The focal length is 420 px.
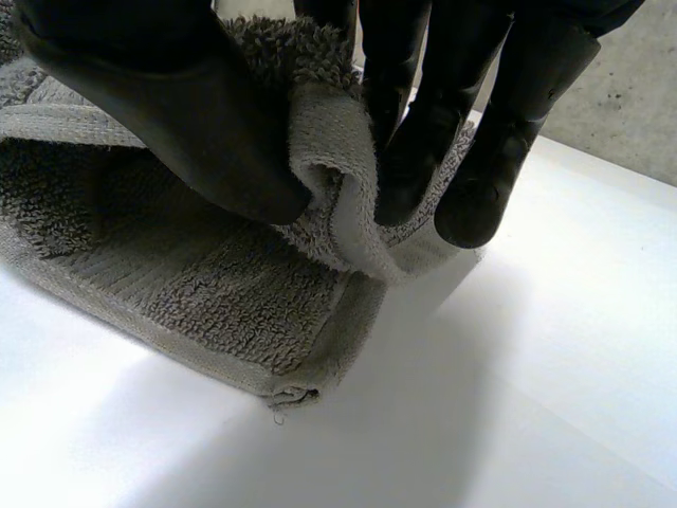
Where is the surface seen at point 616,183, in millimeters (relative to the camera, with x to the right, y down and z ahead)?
(323, -77, 474)

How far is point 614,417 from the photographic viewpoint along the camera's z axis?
0.15m

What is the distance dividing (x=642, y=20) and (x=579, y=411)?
0.56 meters

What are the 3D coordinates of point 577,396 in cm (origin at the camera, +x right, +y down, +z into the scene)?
(8.9, 5.4, 15.2)

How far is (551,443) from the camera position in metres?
0.13

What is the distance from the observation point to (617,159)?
1.820ft

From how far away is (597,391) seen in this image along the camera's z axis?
15.6 cm

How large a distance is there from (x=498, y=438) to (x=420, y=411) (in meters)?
0.03

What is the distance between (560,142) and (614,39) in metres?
0.14

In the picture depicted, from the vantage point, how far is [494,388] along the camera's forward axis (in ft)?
0.48

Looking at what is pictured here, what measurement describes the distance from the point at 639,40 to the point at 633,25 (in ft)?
0.06

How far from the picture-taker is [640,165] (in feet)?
1.78

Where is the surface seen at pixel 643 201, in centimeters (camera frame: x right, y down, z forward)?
(33.0, -5.2, 44.1)

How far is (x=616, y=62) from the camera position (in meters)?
0.52

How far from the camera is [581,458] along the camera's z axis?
13.0 centimetres

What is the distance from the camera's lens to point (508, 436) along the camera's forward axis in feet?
0.43
